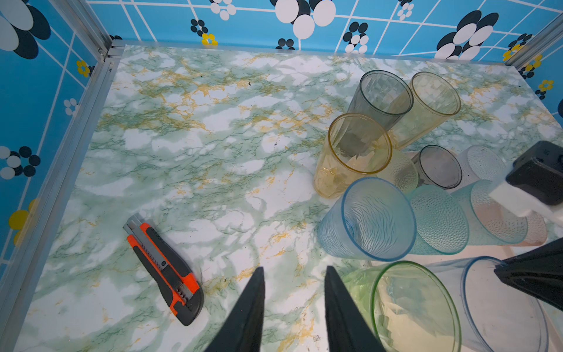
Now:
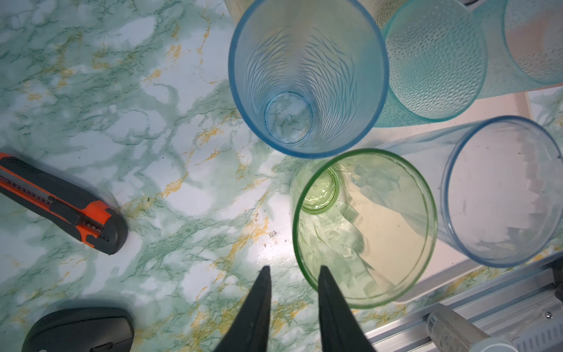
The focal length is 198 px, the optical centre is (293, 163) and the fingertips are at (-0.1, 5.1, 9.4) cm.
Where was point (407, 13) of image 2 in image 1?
[418, 190]
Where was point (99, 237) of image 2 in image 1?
[185, 305]
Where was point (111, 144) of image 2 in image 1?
[214, 230]
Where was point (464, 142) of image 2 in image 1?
[466, 267]
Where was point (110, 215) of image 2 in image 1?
[199, 287]
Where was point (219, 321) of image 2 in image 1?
out of view
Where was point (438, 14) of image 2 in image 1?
[435, 193]
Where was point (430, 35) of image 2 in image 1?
[432, 201]
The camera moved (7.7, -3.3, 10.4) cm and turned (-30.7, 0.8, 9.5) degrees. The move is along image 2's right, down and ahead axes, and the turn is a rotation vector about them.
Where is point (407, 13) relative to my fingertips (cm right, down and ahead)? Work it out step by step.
In image 1: (418, 190)
Lens distortion: small, but non-square pixels can throw off triangulation
Estimated depth ≈ 12.8 cm
Right of the camera ≈ 7.3 cm
Down from the camera ≈ -9.1 cm
Offset = (right, down, depth) - fingertips = (7.3, -9.1, 12.8) - (-0.1, 5.1, 9.4) = (7.4, -14.2, 3.4) cm
Between the fingers? no
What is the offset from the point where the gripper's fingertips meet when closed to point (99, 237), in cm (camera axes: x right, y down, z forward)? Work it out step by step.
In image 1: (185, 305)
Lens distortion: small
With the camera's turn undone = (185, 305) rotated by (30.7, -0.8, -9.5) degrees = (216, 193)
Shift in x = 216 - 99 = 117 px
Pixels from centre = 216 - 293 = -77 px
Depth = (focal length * move right - pixels from centre * move ahead) / shift = (198 * 7.7 - (-77) * 10.4) / 117 = (1524.6 - (-800.8)) / 117 = 2325.4 / 117 = 19.9 cm
Right of the camera ≈ -19.6 cm
Down from the camera ≈ 7.0 cm
Offset = (right, down, depth) - fingertips = (-19.6, 7.0, 19.9) - (-0.1, 5.1, 9.4) = (-19.5, 1.9, 10.5) cm
Between the fingers? no
